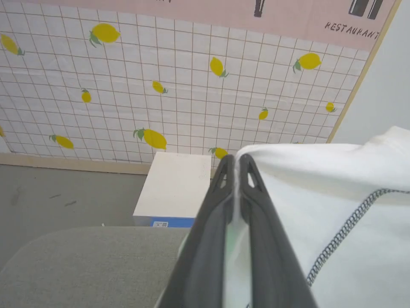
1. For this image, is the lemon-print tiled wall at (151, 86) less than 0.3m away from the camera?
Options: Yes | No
No
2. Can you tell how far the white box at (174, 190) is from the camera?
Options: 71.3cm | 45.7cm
71.3cm
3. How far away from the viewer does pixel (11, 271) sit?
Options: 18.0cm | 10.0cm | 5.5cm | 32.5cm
32.5cm
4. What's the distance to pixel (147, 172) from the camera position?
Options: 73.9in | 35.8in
35.8in
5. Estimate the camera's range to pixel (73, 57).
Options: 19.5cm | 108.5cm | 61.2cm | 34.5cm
61.2cm
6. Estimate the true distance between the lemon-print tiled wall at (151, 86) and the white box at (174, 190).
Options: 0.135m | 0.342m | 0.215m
0.342m
